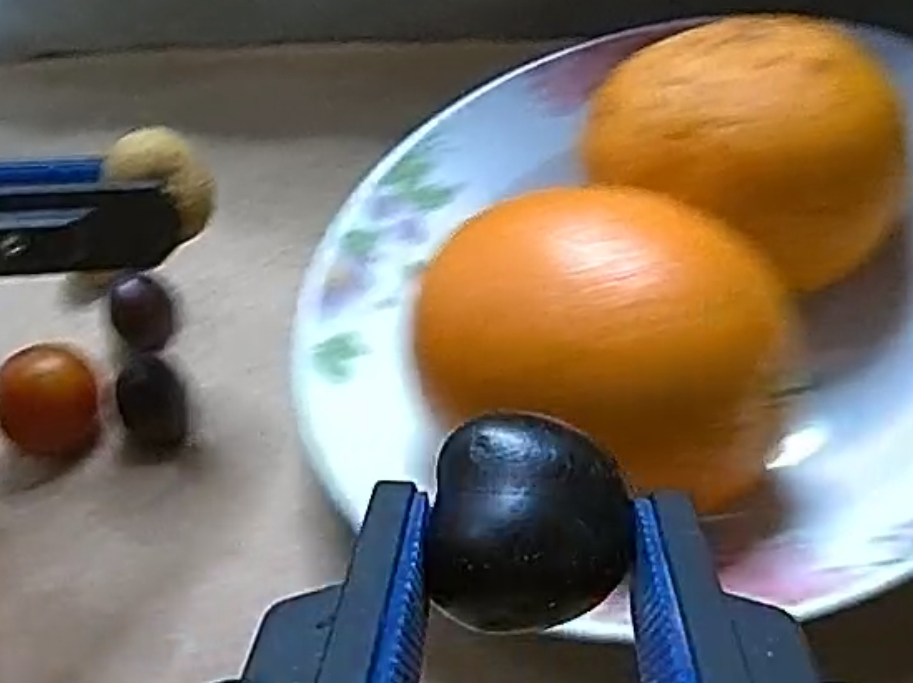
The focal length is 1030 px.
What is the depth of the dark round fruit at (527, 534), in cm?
12.5
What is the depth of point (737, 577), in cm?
16.8
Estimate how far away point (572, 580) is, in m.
0.118
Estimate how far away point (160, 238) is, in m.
0.210
